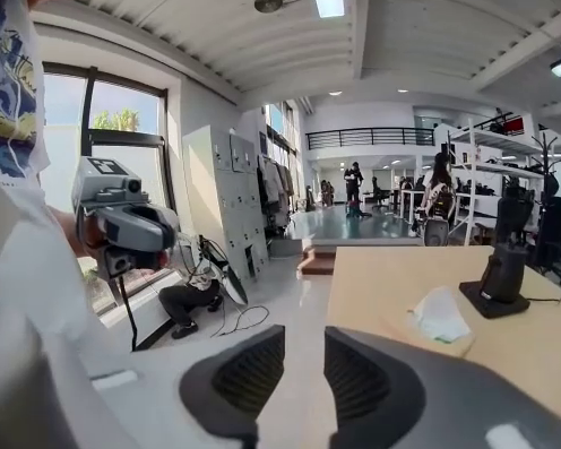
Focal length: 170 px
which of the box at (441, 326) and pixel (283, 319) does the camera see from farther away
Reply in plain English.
Pixel (283, 319) is more distant.
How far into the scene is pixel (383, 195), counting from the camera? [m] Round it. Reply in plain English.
The depth is 5.0 m.
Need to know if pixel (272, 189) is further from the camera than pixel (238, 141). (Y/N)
Y
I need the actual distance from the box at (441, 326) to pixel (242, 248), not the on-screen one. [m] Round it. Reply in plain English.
It's about 1.9 m.
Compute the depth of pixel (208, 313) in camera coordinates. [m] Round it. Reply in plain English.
1.6 m or so.
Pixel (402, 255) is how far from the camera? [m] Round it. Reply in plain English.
Roughly 0.7 m.
